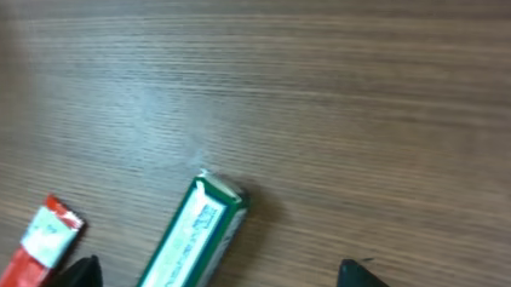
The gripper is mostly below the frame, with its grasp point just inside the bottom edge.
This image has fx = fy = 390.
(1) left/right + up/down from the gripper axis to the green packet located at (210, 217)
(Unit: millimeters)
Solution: Left: 4 millimeters, then down: 35 millimeters.
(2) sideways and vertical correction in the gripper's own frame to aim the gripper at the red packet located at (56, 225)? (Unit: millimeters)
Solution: Left: 97 millimeters, then down: 76 millimeters.
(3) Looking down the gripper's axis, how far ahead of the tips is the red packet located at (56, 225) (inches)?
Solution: 4.6 inches.
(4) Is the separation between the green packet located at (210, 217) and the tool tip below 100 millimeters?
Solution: Yep.
